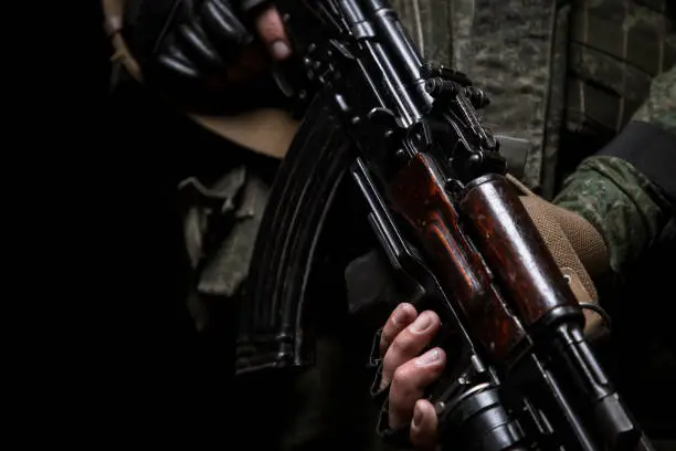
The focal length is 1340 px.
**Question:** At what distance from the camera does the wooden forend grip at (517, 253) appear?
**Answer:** 0.895 meters

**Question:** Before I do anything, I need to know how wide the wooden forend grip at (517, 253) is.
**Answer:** 0.040 meters

